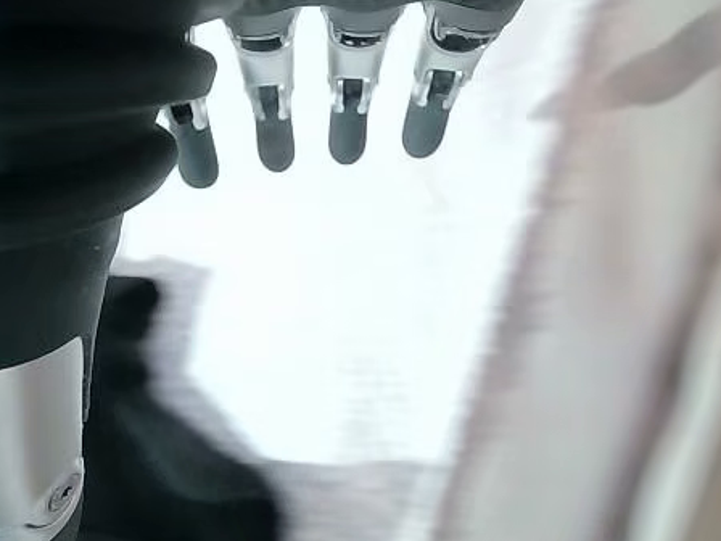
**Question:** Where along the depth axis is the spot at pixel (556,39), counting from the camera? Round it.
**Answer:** approximately 0.29 meters

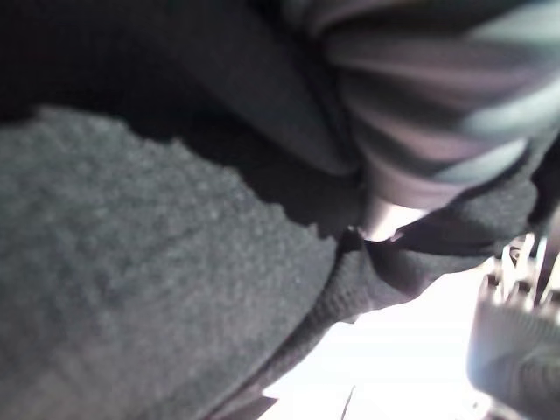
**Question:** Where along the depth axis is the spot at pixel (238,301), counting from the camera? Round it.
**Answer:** approximately 0.07 meters

